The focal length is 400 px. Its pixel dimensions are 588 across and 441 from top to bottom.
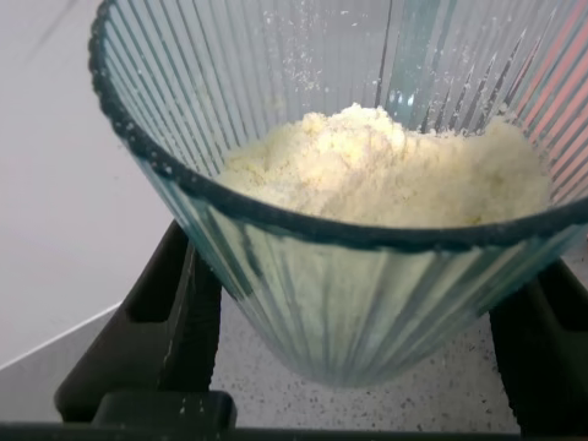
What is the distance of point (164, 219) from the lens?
1.210ft

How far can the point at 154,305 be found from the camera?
85 mm

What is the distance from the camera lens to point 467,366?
0.728 feet

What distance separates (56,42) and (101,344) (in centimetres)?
21.8

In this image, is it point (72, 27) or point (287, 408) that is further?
point (287, 408)

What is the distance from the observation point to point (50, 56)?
0.23 metres

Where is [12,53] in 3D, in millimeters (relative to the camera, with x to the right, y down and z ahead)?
(-159, -95, 231)

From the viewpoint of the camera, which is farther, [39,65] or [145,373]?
[39,65]

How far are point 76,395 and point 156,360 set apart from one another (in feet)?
0.04

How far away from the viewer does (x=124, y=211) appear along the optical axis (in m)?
0.35

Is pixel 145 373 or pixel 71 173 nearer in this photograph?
pixel 145 373

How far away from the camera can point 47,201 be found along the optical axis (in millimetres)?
337

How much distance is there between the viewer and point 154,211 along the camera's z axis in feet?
1.17

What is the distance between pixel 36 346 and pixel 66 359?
0.10m

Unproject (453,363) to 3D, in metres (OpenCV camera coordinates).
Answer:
(0.094, 0.084, 0.228)

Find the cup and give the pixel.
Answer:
(396,257)

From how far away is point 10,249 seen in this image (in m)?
0.39
